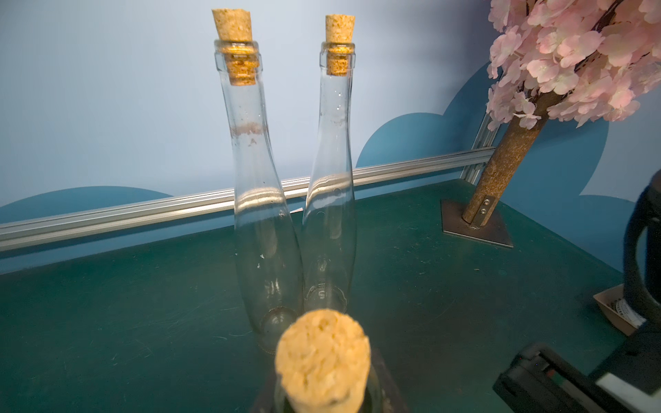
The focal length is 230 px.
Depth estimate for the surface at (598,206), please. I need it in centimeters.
Approx. 51.7 centimeters
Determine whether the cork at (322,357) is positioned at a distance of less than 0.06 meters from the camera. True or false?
False
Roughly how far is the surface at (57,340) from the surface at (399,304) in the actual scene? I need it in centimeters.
Approx. 49.7 centimeters
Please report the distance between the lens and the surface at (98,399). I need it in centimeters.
Approx. 26.9 centimeters
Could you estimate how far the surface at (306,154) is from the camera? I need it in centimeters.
Approx. 51.6 centimeters
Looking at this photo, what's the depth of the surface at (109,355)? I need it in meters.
Approx. 0.304 meters
